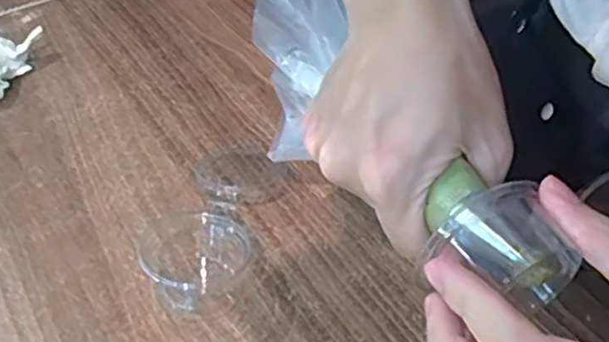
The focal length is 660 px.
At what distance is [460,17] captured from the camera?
0.286 meters

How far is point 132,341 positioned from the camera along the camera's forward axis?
352 mm

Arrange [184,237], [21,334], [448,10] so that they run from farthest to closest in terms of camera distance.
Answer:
[184,237]
[21,334]
[448,10]

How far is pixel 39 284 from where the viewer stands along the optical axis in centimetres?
37.4

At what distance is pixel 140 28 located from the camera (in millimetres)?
545

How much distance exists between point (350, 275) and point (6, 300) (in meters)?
0.194

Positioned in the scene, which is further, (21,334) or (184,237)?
(184,237)

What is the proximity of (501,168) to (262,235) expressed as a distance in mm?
163

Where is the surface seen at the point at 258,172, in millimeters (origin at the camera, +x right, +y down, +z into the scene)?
(-31, 1, 437)

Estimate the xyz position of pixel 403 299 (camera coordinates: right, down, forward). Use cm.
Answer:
(5.5, 7.2, 37.5)

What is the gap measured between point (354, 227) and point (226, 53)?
0.198 meters

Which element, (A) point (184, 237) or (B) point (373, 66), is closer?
(B) point (373, 66)

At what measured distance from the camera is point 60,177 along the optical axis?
43.0 cm

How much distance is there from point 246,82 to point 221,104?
3.1cm

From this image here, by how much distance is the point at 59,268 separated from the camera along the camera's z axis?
0.381m

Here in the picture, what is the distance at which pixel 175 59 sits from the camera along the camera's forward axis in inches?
20.43

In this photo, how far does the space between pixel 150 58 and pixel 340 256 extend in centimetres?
23.5

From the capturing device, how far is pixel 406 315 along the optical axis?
36.9cm

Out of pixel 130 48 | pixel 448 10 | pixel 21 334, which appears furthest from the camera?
pixel 130 48

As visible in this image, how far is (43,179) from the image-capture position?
1.403ft

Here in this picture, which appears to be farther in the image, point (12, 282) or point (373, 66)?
point (12, 282)

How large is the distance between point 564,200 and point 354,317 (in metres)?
0.151

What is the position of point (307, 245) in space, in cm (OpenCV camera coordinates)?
(0.1, 4.5, 39.9)
